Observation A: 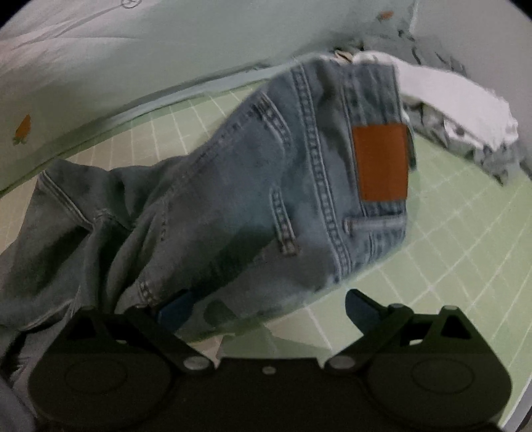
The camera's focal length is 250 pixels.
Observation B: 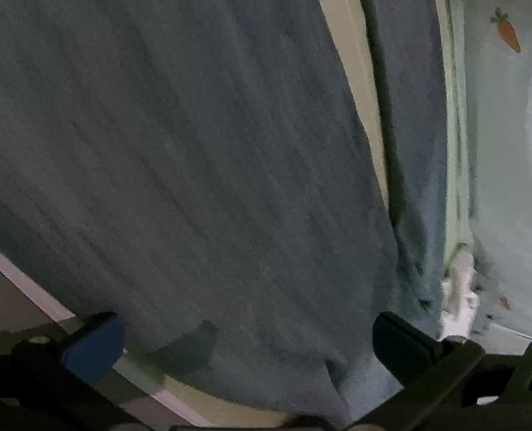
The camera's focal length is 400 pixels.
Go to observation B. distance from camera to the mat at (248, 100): 213 millimeters
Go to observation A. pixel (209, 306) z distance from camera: 175 millimeters
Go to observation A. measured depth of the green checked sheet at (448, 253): 214 millimeters
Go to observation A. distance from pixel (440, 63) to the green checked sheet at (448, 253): 501 millimeters
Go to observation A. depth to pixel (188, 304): 117 millimeters
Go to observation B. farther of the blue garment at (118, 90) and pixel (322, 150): pixel (322, 150)
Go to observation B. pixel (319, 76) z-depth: 265 millimeters
